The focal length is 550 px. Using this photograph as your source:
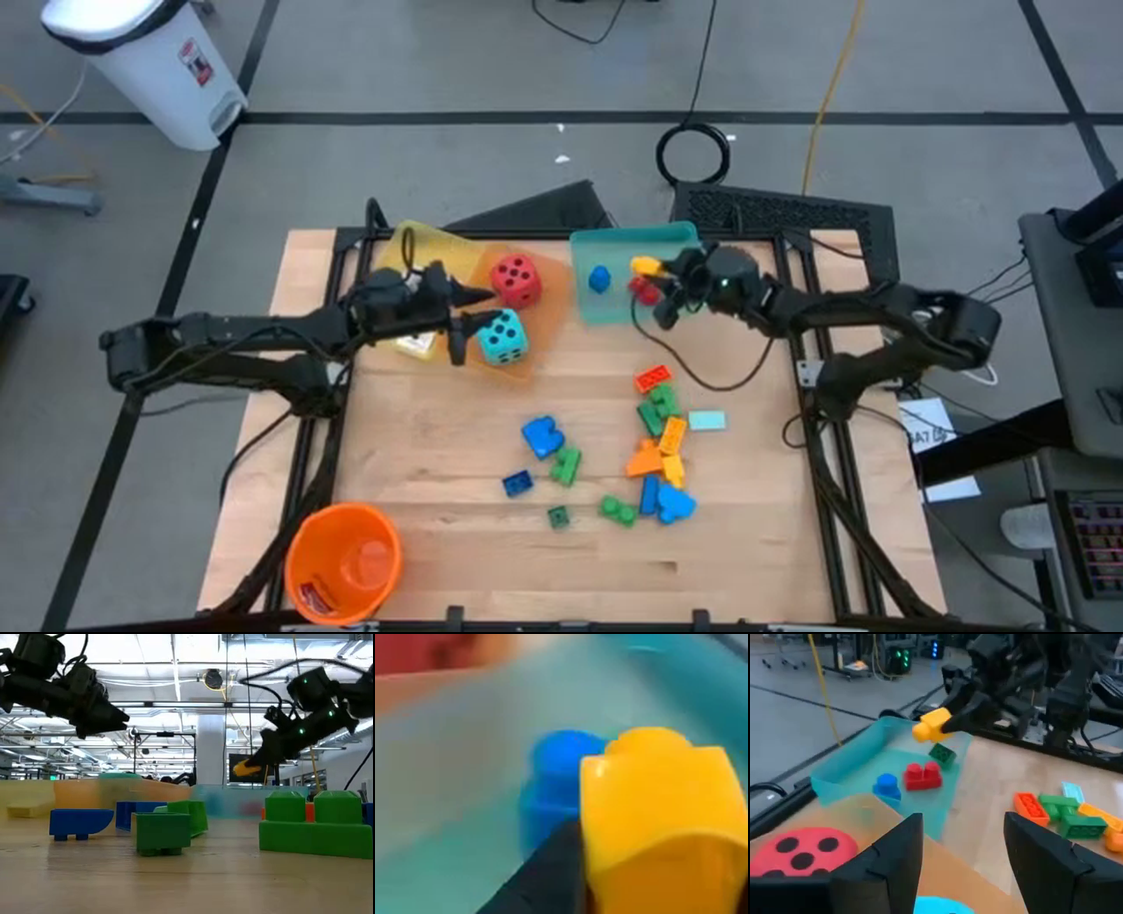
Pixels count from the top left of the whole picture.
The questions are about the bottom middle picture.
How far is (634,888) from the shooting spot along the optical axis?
86 mm

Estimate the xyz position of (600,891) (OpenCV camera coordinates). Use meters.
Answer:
(0.006, 0.018, 0.087)

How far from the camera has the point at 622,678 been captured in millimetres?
287

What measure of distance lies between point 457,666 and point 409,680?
3.55 inches

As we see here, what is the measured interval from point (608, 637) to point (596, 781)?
170 millimetres

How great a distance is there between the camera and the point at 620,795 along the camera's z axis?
0.096 m

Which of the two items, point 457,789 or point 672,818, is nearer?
point 672,818

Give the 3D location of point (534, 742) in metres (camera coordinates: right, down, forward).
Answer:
(-0.013, -0.015, 0.270)

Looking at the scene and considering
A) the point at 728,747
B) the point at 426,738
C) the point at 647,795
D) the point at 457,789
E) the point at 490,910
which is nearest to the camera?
the point at 490,910

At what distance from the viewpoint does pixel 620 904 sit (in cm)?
8.8

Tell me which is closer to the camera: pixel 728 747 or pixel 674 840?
pixel 674 840

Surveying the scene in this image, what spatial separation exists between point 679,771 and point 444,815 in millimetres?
177

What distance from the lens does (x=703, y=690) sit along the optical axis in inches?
10.62

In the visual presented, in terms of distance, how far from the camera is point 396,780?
230 millimetres

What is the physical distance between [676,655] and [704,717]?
3.7 cm

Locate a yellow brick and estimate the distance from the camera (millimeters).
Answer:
(664, 857), 84 millimeters

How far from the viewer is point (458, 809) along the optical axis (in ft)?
0.848

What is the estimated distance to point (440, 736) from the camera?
231 mm
